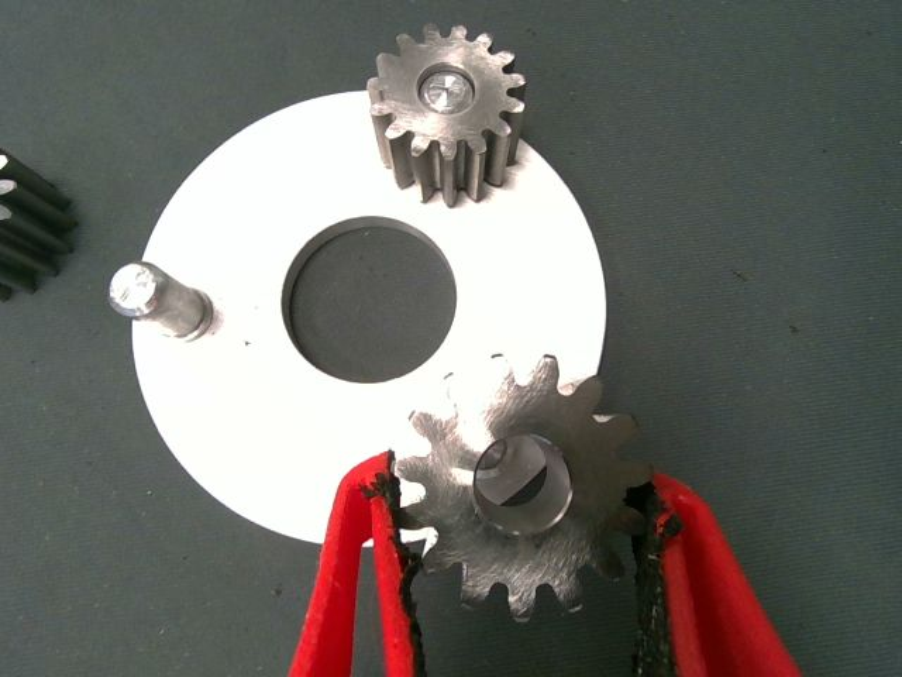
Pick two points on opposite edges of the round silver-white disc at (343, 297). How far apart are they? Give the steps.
Physical size ≈ 13.1 cm
Edge pixels: (153, 416), (551, 169)
Size in pixels = √((551 - 153)² + (416 - 169)²) = 468 px
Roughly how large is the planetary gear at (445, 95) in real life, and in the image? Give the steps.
Physical size ≈ 4.0 cm
Edge pixels: (440, 189), (450, 31)
Size in pixels = √((450 - 440)² + (189 - 31)²) = 158 px
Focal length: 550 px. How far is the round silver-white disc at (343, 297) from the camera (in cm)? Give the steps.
Depth = focal length × physical size / size in pixels = 550 × 13.1 / 468 = 15.4 cm
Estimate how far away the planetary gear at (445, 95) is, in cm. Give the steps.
Depth = focal length × physical size / size in pixels = 550 × 4.0 / 158 = 13.9 cm
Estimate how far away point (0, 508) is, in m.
0.146
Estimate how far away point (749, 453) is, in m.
0.153
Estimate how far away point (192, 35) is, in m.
0.179
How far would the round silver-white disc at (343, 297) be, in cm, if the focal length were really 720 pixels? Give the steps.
Depth = focal length × physical size / size in pixels = 720 × 13.1 / 468 = 20.2 cm
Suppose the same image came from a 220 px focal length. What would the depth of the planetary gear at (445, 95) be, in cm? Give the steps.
Depth = focal length × physical size / size in pixels = 220 × 4.0 / 158 = 5.6 cm
